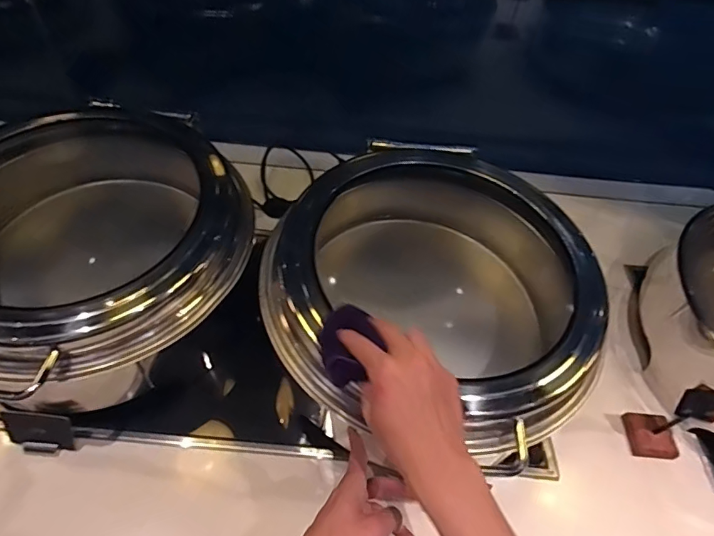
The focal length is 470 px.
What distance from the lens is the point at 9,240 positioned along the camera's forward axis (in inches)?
25.88

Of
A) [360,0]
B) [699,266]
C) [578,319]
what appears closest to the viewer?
[578,319]

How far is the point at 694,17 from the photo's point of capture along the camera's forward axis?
3.860 feet

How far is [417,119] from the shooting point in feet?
5.002

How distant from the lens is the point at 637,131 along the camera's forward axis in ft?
4.568

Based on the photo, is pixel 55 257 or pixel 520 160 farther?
pixel 520 160

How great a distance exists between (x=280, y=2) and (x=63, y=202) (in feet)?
2.677

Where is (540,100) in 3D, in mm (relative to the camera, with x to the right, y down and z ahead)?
(551, -509, 1463)

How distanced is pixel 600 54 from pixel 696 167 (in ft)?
1.299

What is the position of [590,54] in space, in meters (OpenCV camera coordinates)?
(0.640, -0.589, 1.340)

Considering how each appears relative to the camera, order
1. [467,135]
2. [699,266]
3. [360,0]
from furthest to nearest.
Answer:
[467,135]
[360,0]
[699,266]

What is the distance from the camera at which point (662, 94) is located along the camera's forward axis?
130.4 centimetres

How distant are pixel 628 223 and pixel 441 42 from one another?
0.777 m

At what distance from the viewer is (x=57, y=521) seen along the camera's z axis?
552 mm

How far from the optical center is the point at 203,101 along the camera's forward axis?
1183 mm

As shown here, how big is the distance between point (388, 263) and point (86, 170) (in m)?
0.562

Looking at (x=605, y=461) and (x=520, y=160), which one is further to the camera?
(x=520, y=160)

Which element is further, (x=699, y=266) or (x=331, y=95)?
(x=331, y=95)

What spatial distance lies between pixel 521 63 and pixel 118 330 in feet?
4.589

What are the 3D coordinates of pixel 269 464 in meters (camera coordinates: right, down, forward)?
(-0.110, 0.246, 0.583)

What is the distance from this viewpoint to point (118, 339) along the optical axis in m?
0.493

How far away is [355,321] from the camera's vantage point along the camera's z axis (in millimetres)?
434

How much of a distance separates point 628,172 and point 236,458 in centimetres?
138.6
